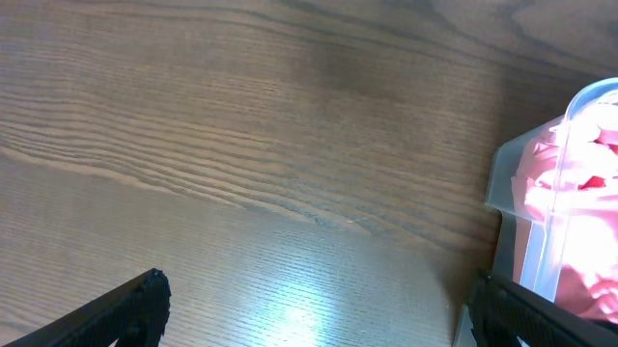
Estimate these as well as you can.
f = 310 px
| axial distance tip to the pink cloth located at (586, 295) | 88 millimetres |
| the pink cloth located at (586, 295) in-plane fingertip correction | Right 195 millimetres, then down 101 millimetres |
